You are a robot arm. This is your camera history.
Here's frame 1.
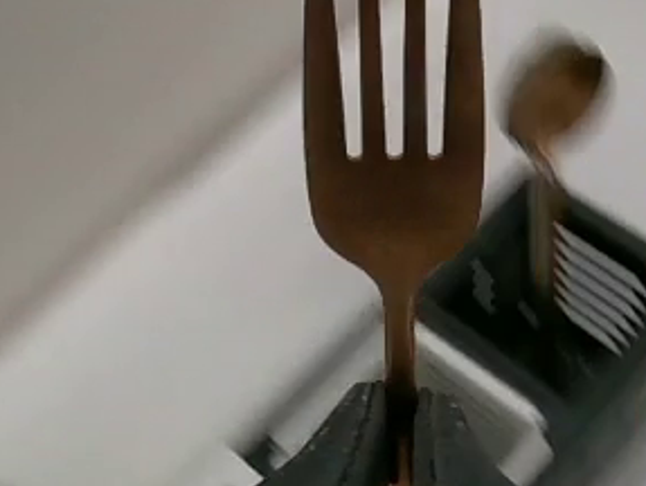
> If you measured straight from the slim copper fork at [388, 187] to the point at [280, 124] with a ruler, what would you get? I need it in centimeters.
52.0 centimeters
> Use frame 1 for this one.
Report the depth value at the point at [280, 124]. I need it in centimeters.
64.6 centimeters
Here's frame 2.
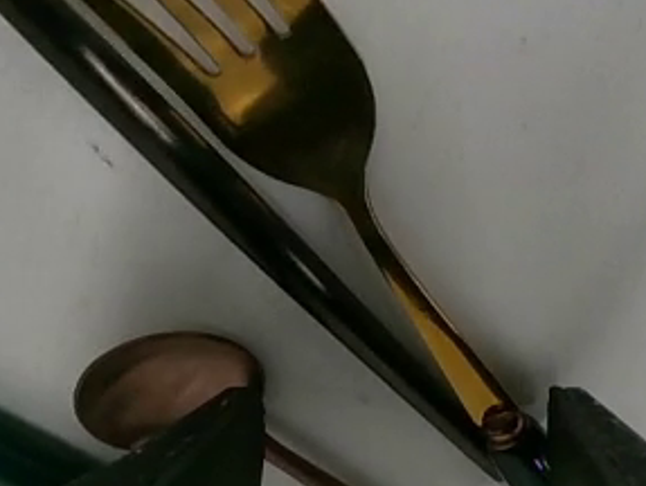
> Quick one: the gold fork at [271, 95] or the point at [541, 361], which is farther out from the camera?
the point at [541, 361]
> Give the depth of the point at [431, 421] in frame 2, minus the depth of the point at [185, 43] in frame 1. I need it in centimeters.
-39.4 centimeters
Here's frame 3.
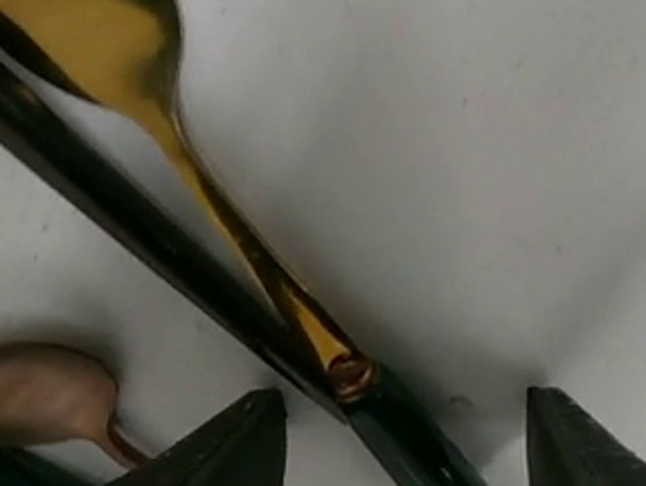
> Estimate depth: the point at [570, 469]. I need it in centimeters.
9.8 centimeters
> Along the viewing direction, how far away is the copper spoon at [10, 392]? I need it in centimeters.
13.9 centimeters
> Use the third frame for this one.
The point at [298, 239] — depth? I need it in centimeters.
12.8 centimeters
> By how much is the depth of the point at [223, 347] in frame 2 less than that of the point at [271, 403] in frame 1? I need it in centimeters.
37.7 centimeters
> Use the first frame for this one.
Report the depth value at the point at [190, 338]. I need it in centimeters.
56.1 centimeters
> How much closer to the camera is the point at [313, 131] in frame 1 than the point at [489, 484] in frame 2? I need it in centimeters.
2.7 centimeters
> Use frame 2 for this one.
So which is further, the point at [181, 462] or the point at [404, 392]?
the point at [404, 392]
